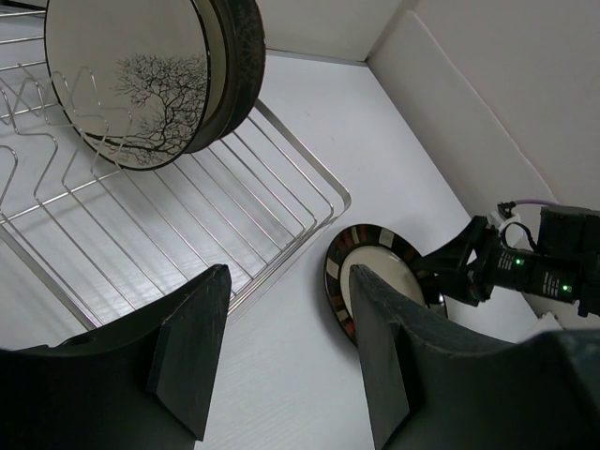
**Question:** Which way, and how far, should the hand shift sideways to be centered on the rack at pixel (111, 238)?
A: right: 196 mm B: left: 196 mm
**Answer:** B

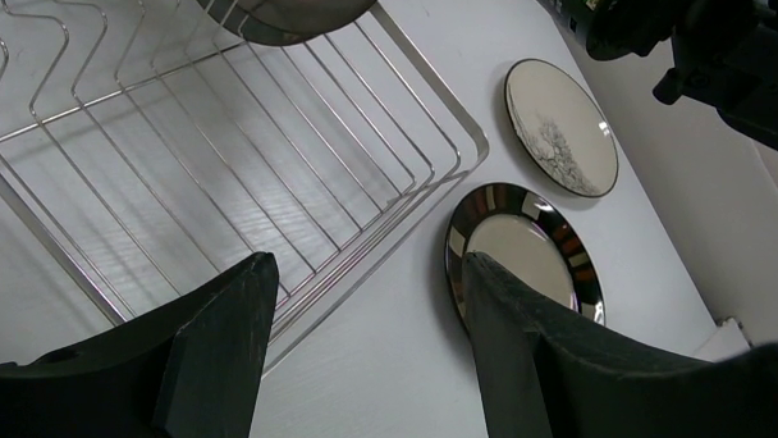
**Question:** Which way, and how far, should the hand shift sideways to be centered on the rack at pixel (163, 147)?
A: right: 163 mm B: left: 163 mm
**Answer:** B

